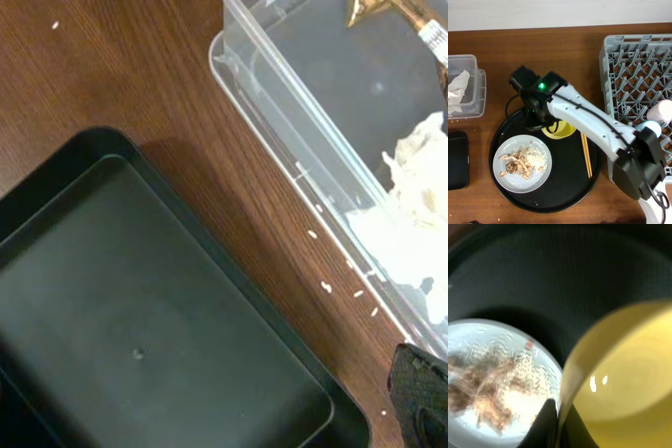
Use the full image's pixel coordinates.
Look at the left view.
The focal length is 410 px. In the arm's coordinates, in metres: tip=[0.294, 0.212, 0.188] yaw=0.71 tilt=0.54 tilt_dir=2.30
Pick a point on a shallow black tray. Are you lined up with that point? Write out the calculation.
Shallow black tray: at (134, 336)
Spot straight below the gripper: (197, 294)
Gap right in the picture ≈ -0.045 m
Gap up in the picture ≈ -0.031 m
Picture right, in the arm's axes = (cos(yaw), sin(yaw)) = (cos(0.71), sin(0.71)) = (0.758, 0.652)
Picture up, in the arm's axes = (-sin(yaw), cos(yaw)) = (-0.652, 0.758)
Move = gap right * picture right + gap up * picture up = -0.045 * (0.758, 0.652) + (-0.031) * (-0.652, 0.758) = (-0.014, -0.053) m
Target = tip + move = (0.294, 0.212) + (-0.014, -0.053) = (0.280, 0.159) m
Distance to move = sqrt((-0.014)^2 + (-0.053)^2) = 0.055 m
Lined up (within 0.02 m)? 0.055 >= 0.02, so no
